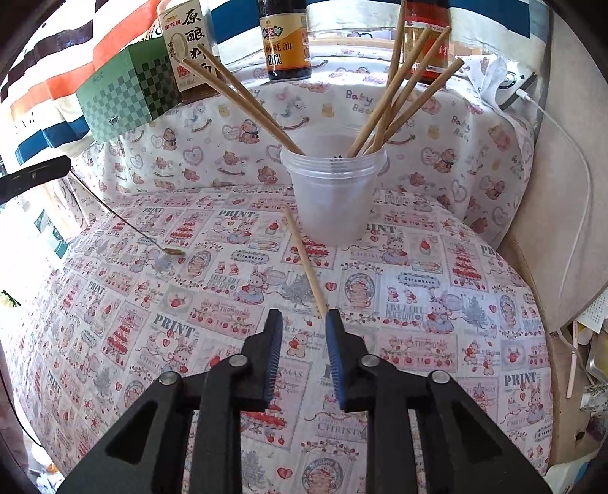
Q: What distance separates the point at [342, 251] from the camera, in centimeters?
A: 23.9 centimeters
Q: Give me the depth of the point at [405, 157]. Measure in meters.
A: 0.258 meters
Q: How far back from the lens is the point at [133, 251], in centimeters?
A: 27.0 centimeters
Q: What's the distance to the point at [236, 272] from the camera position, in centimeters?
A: 23.2 centimeters
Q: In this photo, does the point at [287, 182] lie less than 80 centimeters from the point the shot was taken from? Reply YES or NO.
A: YES
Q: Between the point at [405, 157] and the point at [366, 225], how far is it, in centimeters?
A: 11.3 centimeters
